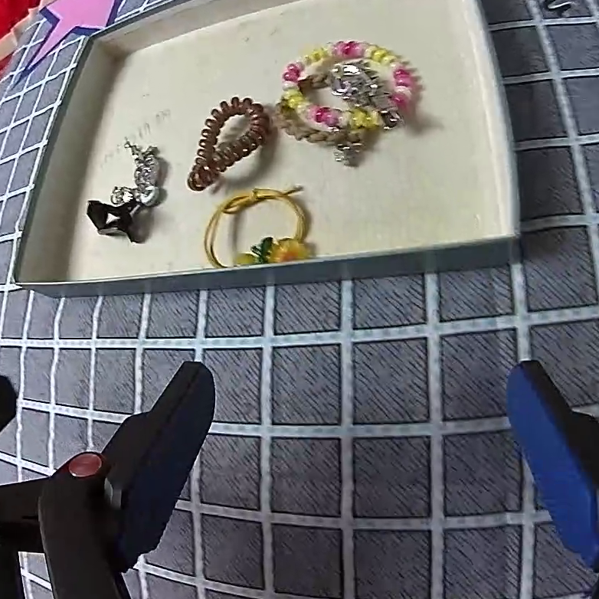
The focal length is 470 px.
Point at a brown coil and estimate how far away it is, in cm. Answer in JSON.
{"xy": [211, 158], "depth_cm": 23.9}
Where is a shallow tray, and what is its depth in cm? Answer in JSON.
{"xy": [429, 199], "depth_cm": 22.6}
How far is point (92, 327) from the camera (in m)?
0.256
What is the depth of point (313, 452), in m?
0.200
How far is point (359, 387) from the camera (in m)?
0.206
